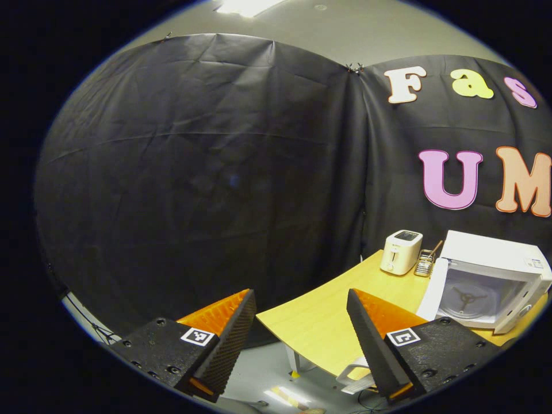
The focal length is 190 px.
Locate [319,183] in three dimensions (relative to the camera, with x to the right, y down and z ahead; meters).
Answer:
(0.183, -0.114, 0.762)

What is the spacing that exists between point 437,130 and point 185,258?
1.185 m

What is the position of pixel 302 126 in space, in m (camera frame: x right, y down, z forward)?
(0.101, -0.386, 0.699)

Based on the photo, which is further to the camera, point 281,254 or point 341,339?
point 281,254

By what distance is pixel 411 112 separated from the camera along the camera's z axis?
0.609 m

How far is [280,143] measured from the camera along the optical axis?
0.666m

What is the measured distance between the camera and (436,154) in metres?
0.554

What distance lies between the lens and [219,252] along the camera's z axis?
60.7 centimetres

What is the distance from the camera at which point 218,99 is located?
1.764 feet

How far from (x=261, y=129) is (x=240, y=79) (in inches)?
10.89

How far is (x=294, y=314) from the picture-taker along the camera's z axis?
1.391 feet

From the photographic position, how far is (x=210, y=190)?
57.8cm

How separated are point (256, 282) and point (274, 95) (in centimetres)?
86.3

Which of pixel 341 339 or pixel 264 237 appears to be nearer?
pixel 341 339

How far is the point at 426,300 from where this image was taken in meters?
0.163

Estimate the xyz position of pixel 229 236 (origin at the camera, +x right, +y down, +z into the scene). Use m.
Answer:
(-0.163, 0.113, 0.619)

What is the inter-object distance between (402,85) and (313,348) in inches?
51.43

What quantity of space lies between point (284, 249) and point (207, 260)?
0.996 ft

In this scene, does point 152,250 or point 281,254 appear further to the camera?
point 281,254

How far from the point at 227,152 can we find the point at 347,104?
2.374 ft

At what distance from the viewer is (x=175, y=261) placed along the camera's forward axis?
21.25 inches

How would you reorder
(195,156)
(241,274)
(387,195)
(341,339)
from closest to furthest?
(341,339), (195,156), (241,274), (387,195)

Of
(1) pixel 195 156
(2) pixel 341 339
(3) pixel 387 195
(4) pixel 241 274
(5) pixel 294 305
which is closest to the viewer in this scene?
(2) pixel 341 339
